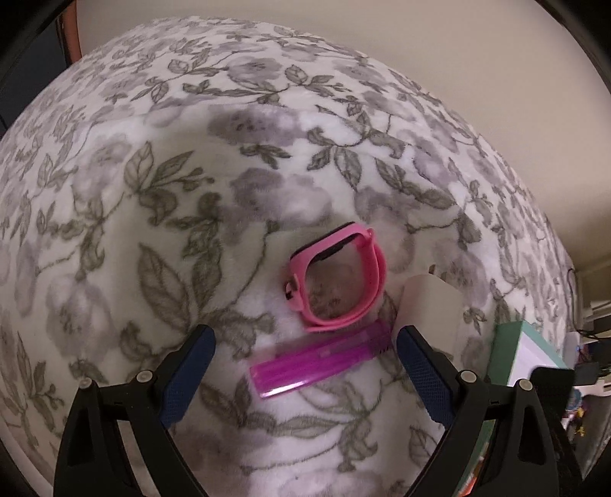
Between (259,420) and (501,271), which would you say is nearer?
(259,420)

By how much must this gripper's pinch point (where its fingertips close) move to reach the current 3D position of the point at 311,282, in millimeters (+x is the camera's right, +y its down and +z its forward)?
(4, -24, 5)

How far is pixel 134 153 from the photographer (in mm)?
132

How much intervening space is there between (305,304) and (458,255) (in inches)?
5.60

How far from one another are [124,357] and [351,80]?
0.34 meters

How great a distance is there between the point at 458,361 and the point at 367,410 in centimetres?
8.5

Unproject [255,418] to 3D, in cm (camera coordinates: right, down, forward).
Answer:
(-2.7, 8.5, 10.6)

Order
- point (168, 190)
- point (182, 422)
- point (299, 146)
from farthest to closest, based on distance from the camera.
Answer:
point (299, 146)
point (168, 190)
point (182, 422)

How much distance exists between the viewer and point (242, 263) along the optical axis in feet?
0.42

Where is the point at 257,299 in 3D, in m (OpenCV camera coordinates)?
(-0.026, 0.020, 0.126)

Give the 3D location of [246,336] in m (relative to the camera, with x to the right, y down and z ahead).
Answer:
(-0.031, 0.039, 0.119)

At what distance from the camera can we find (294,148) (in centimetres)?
16.1

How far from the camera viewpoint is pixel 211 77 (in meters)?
0.17

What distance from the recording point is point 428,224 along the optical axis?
0.551 ft

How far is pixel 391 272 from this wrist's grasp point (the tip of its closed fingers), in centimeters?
6.7

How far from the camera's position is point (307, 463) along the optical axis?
102 mm

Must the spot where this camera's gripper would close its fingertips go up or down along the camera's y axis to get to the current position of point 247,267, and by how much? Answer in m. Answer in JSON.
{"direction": "up", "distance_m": 0.032}

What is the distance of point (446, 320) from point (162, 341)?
6.46 inches

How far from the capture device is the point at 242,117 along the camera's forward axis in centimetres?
15.3

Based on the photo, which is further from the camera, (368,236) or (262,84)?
(262,84)

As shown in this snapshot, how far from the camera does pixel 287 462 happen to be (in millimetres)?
100

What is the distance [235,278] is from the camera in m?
0.13

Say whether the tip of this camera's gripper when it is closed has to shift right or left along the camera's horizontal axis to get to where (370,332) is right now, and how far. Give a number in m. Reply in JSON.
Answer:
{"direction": "right", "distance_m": 0.037}

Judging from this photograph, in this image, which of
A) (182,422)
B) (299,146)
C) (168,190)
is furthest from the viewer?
(299,146)

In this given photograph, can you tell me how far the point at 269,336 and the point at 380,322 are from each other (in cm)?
6.3

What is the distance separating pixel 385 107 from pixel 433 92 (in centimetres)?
16.4

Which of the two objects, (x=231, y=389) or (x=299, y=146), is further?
(x=299, y=146)
